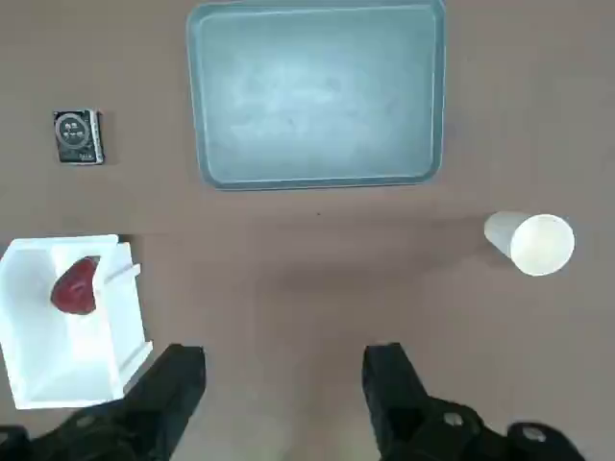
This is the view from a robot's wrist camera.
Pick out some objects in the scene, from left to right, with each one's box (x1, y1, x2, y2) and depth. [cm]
white plastic container: [0, 235, 152, 409]; 58.6 cm
red fruit: [51, 256, 99, 315]; 52.2 cm
small black box: [54, 109, 105, 165]; 52.0 cm
blue tray: [187, 0, 446, 190]; 52.3 cm
white cup: [484, 211, 575, 277]; 46.4 cm

